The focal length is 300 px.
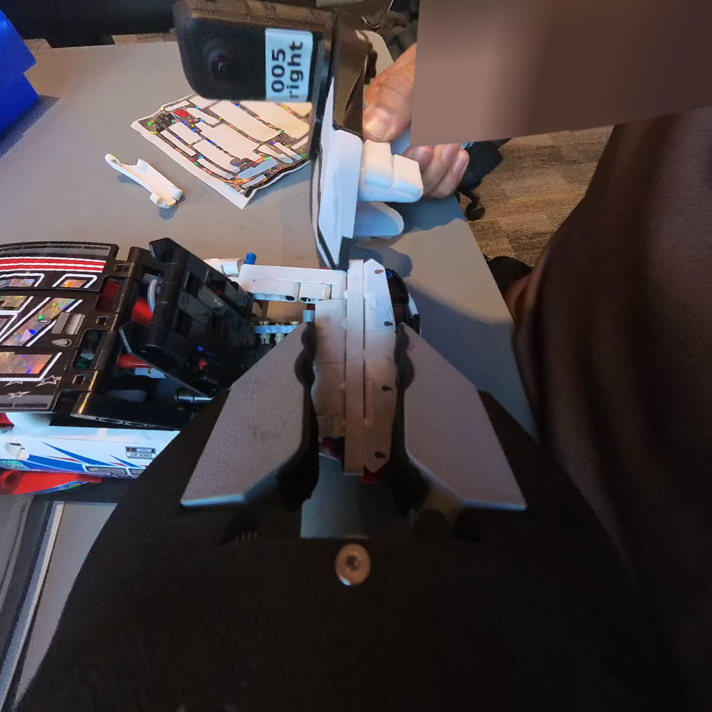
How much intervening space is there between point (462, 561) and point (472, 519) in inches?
0.49

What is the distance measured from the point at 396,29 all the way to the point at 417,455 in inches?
39.66

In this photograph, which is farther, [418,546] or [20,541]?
[20,541]

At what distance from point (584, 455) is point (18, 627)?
273 millimetres

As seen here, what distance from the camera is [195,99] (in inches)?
11.71

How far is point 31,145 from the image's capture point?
0.870 feet

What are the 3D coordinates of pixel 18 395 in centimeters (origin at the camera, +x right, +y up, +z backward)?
(-11.7, -1.4, -10.4)

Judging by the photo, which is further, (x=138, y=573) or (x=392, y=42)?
(x=392, y=42)

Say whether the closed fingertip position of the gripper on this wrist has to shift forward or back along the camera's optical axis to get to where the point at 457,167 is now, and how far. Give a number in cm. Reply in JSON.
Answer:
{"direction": "forward", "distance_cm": 5.4}

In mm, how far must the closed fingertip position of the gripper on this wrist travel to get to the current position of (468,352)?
85

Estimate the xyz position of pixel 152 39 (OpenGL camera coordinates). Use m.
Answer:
(-0.255, 0.396, -0.374)

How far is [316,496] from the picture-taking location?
157mm

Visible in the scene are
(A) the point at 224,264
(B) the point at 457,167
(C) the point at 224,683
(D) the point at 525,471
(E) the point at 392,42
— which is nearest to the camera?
(C) the point at 224,683

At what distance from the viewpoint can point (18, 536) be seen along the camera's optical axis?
5.66 inches

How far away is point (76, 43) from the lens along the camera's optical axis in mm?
360

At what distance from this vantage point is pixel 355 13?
0.46 meters

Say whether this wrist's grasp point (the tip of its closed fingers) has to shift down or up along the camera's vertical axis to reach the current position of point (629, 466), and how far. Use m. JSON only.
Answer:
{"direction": "down", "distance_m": 0.066}

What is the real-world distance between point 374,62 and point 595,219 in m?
0.19

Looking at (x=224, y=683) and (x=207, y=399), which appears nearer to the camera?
(x=224, y=683)

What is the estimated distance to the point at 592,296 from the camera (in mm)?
162

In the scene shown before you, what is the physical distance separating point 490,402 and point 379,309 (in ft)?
0.25

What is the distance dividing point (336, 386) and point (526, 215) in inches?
54.90

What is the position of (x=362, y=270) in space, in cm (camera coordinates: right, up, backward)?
(0.3, 4.5, -15.6)

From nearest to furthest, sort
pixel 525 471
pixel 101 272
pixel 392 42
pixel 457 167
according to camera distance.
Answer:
1. pixel 525 471
2. pixel 101 272
3. pixel 457 167
4. pixel 392 42

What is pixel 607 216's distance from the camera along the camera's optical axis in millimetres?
161

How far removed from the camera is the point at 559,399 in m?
0.17

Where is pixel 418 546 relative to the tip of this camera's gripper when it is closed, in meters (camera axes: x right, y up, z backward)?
(0.011, -0.048, 0.100)
